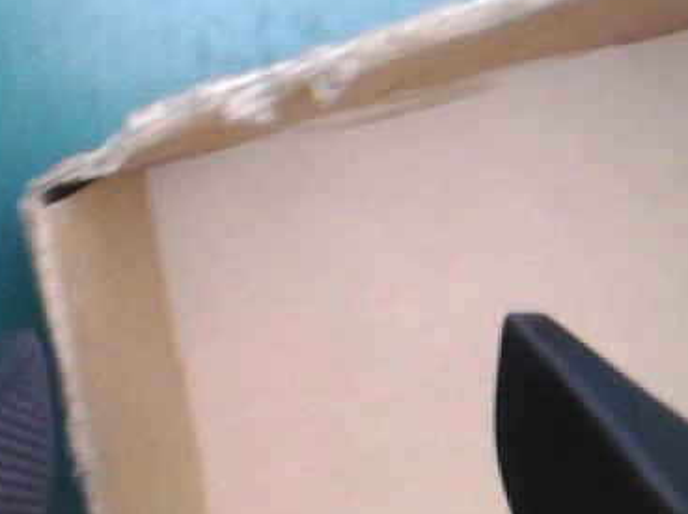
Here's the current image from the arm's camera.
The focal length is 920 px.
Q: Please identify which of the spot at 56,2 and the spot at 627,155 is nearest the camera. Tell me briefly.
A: That would be the spot at 56,2.
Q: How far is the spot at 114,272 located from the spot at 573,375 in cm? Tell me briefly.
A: About 12.6 cm, straight-line.
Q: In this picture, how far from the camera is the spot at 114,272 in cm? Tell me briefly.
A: Depth: 20.4 cm.
